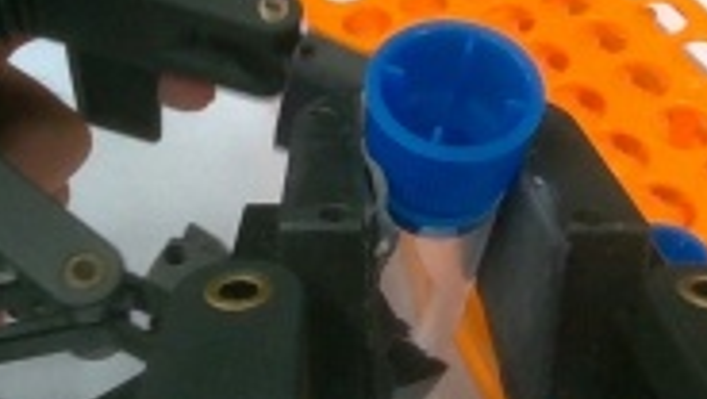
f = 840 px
**The spot at pixel column 574, row 331 is how far from the camera, in mm? A rough figure will do. Answer in JSON.**
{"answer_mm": 75}

**For the log: distance between the spot at pixel column 101, row 197 and the spot at pixel column 482, row 347, in mm? A rough figure will do. Answer in JSON.**
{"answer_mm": 165}

**Is the spot at pixel column 113, row 143 at a shallower depth than the spot at pixel column 620, row 93? Answer in JSON.**
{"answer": false}

**I need the actual distance from the spot at pixel column 574, row 331 to the spot at pixel column 620, row 93, not the on-screen one. [mm] A rough figure will do. Answer in JSON.**
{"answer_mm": 200}

**is the spot at pixel column 482, row 347 more distant from the lens than the spot at pixel column 101, row 197
Answer in JSON.**
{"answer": false}

**Depth estimate for the spot at pixel column 190, row 186, please. [mm] A rough figure will do. Answer in JSON.**
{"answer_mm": 321}

**Distance of the spot at pixel column 274, row 174 from the lens, in mm? A rough figure will do. Answer in JSON.**
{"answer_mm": 319}

**Taking depth into account, what's the distance between the spot at pixel column 274, row 174 and the spot at pixel column 113, row 143, in mm? A rough figure will do. Answer in JSON.**
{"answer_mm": 72}

